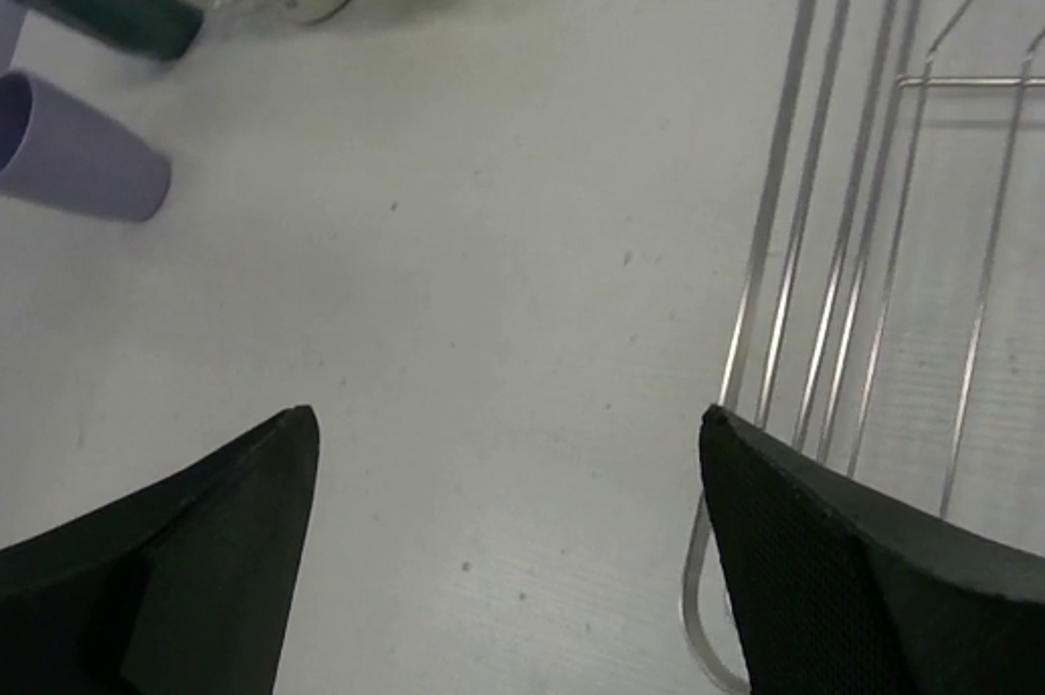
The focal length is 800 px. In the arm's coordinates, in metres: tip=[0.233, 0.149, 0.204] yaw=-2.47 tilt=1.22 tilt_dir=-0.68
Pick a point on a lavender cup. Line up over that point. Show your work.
Lavender cup: pixel (39, 148)
Going straight down, the gripper lands at: (766, 481)
Gap right in the picture ≈ -0.377 m
Gap up in the picture ≈ 0.202 m
Picture right, in the arm's axes = (cos(yaw), sin(yaw)) = (cos(-2.47), sin(-2.47)) = (-0.783, -0.622)
Picture up, in the arm's axes = (-sin(yaw), cos(yaw)) = (0.622, -0.783)
Move = gap right × picture right + gap up × picture up = -0.377 × (-0.783, -0.622) + 0.202 × (0.622, -0.783) = (0.421, 0.076) m
Target = tip + move = (0.233, 0.149) + (0.421, 0.076) = (0.654, 0.225) m
Length of the move = √(0.421² + 0.076²) = 0.428 m
Lined up before moving (within 0.02 m)? 0.428 ≥ 0.02, so no
